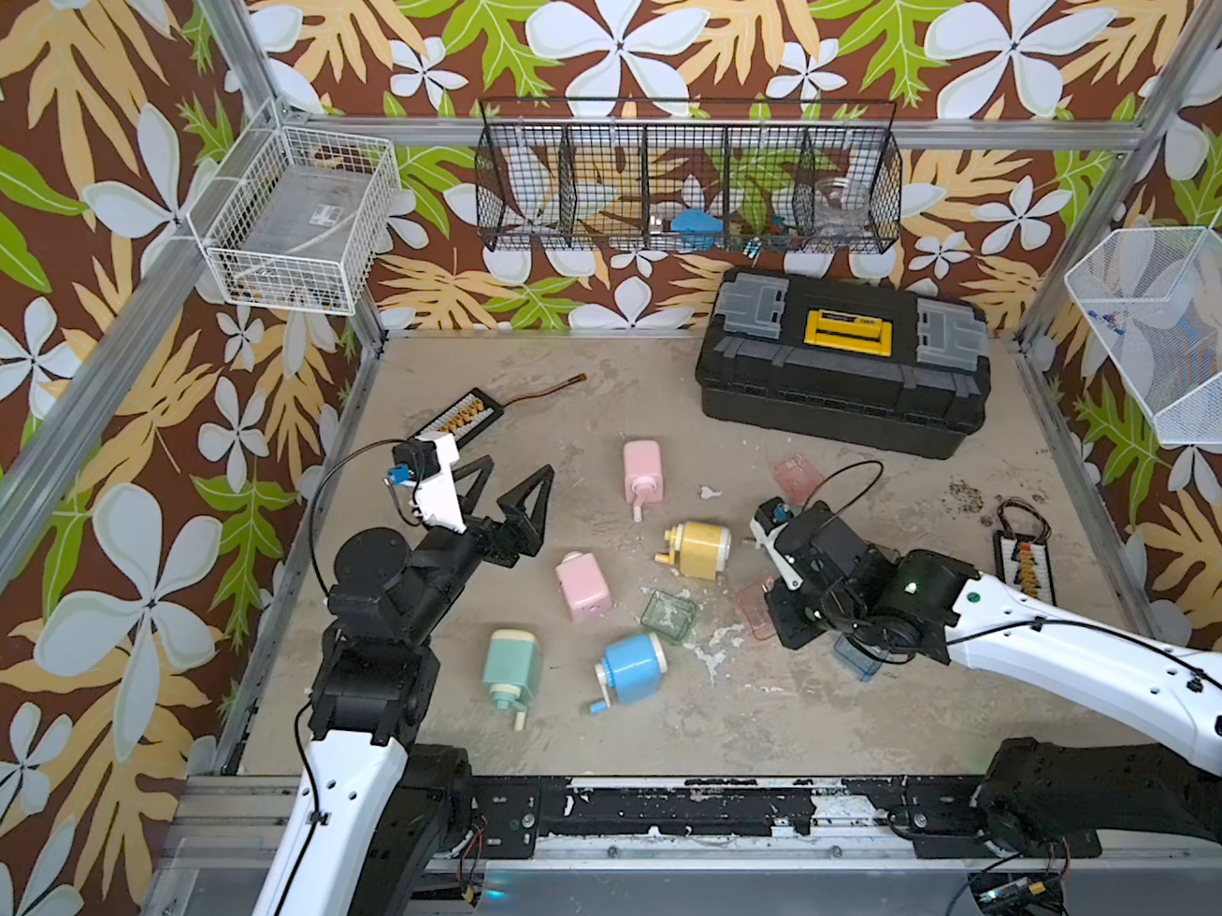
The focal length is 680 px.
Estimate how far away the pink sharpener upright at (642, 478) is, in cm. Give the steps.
Edge pixels: (642, 438), (642, 517)
Actual size ≈ 11.4 cm
Size in pixels = 517 - 438 = 79 px
Depth = focal length * actual size / size in pixels = 680 * 11.4 / 79 = 98.1 cm
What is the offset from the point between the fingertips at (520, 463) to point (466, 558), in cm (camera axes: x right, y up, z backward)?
-3.2, -8.0, 8.4
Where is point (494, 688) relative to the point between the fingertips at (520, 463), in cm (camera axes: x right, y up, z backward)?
-4.6, -26.6, -7.5
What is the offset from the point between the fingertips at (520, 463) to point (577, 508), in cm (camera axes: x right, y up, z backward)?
2.0, -9.4, -29.9
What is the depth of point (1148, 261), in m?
0.965
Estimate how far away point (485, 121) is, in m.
0.922
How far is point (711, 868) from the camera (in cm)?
73.4
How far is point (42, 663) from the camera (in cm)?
59.0
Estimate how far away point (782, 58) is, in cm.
88.8
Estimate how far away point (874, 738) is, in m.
0.819
